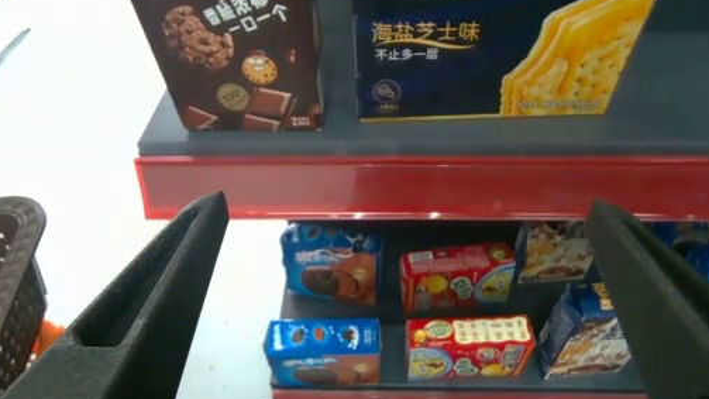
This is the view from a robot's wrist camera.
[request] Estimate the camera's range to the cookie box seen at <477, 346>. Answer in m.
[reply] 0.531
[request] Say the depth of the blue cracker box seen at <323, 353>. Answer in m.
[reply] 0.526
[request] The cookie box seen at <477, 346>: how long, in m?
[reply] 0.147
